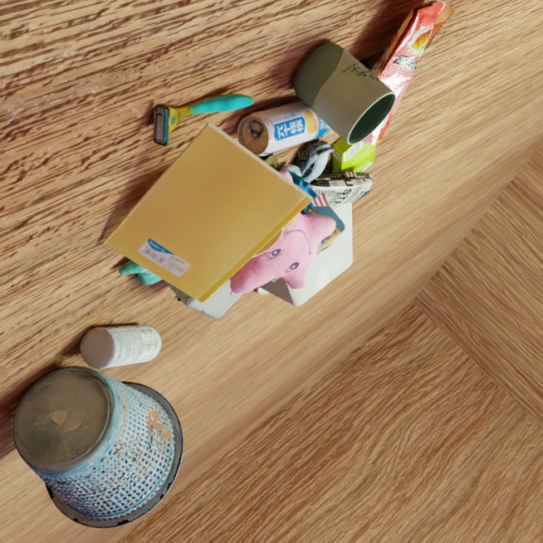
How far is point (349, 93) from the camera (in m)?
0.90
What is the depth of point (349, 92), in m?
1.11
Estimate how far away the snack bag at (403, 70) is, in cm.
104.5
